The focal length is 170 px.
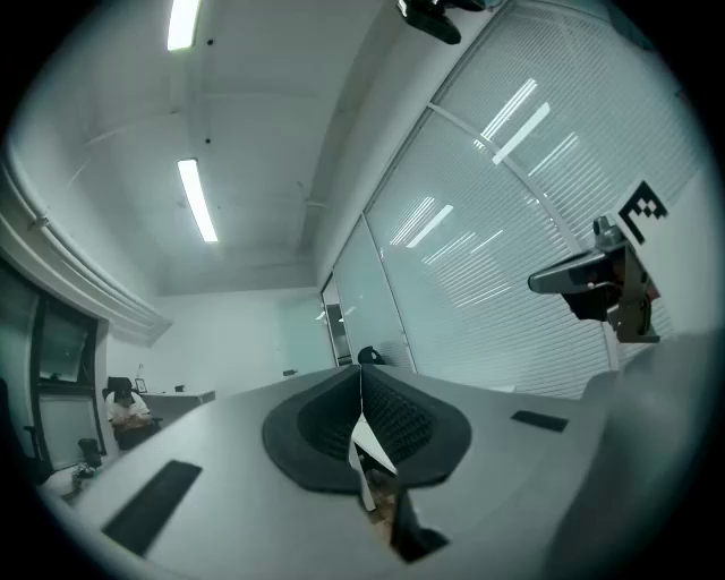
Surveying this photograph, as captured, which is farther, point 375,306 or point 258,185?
point 258,185

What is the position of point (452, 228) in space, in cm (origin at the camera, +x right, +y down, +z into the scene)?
(53.0, -34.1, 89.7)

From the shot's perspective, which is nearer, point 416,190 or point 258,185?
point 416,190

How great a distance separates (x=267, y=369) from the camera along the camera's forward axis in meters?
2.472

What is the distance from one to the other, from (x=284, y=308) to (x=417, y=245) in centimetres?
274.4

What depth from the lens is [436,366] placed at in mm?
1017

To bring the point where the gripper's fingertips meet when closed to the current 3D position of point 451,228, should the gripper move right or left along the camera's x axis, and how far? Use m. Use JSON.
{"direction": "right", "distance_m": 0.519}

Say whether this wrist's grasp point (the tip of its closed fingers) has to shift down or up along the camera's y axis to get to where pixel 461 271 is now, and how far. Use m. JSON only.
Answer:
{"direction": "up", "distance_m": 0.139}

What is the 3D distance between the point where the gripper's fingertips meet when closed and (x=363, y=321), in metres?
1.817

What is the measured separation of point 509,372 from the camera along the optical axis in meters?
0.620

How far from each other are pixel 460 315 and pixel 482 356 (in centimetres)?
25.2

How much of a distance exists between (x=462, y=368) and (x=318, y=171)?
114.04 inches

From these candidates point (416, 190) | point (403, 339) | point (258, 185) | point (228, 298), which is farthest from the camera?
point (228, 298)

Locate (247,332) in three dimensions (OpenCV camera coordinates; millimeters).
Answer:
(-1971, 797, 2586)

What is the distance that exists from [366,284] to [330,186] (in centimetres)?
188.4

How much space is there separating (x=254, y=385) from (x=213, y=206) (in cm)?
292.2

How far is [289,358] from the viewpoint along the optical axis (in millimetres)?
2701

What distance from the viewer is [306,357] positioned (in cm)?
282.7

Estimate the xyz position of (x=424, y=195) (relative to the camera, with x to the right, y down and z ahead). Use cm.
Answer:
(43.0, -62.6, 105.0)

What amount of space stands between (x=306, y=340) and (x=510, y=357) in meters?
2.969

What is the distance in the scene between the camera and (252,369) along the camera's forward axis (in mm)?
2364

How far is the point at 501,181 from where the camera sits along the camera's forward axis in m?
0.613

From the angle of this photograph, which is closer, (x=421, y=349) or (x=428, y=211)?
(x=428, y=211)

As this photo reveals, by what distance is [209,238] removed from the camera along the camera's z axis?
1807mm

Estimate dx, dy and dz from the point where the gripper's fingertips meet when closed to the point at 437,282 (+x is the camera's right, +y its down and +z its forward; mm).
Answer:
(470, -78, 906)

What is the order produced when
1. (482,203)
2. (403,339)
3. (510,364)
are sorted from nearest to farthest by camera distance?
(510,364) → (482,203) → (403,339)

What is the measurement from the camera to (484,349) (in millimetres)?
750
